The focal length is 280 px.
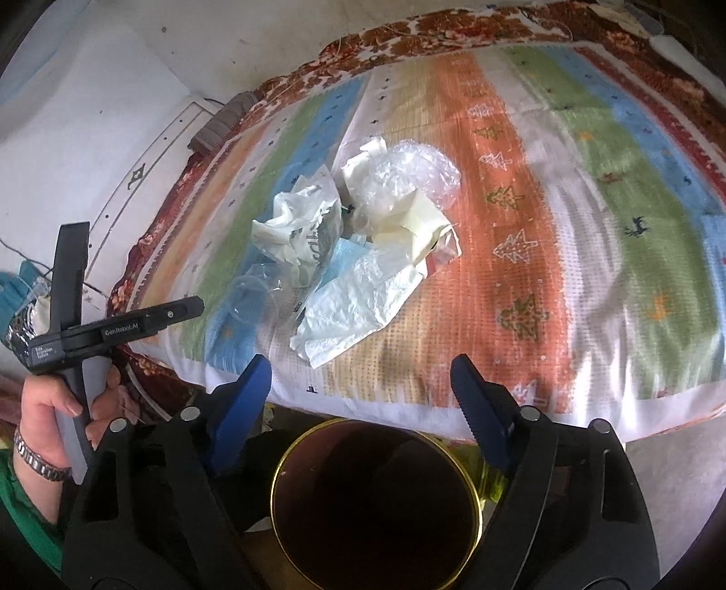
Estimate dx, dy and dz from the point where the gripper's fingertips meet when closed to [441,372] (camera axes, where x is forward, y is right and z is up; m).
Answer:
(0.078, 0.063, -0.031)

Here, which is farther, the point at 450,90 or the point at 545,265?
the point at 450,90

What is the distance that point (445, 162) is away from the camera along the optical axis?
0.869ft

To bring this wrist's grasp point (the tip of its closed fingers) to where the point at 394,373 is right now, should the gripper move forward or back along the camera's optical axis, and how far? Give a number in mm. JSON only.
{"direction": "forward", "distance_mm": 96}

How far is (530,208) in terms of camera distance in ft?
0.776

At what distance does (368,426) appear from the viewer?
293 mm

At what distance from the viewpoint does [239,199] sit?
0.554m

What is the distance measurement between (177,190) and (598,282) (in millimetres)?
1282

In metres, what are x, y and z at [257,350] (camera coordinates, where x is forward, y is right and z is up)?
(0.303, -0.119, -0.074)

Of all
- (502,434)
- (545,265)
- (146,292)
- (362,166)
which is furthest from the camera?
(146,292)

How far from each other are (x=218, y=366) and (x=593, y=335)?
421mm

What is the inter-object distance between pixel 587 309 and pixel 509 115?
313 millimetres

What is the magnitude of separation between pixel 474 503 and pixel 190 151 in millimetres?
1585

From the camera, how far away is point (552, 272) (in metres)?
0.197

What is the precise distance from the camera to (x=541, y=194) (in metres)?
0.237

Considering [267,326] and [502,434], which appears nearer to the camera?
[502,434]

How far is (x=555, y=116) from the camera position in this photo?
10.90 inches

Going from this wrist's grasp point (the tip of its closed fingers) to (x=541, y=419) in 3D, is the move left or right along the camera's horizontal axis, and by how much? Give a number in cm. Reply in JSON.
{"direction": "right", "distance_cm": 5.6}

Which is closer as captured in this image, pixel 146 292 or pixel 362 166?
pixel 362 166

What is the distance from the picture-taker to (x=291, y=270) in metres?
0.302

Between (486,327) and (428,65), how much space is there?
683 millimetres

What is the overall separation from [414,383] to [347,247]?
0.136m

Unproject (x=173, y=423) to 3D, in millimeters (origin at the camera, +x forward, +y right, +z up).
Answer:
(66, -59, -43)

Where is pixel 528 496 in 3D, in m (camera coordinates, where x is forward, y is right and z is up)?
(0.042, 0.039, -0.049)

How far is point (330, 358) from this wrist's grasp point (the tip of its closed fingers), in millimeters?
127

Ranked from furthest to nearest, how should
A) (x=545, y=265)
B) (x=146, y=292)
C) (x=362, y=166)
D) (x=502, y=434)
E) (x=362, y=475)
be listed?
(x=146, y=292) → (x=362, y=475) → (x=362, y=166) → (x=545, y=265) → (x=502, y=434)

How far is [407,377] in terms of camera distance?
21.9 centimetres
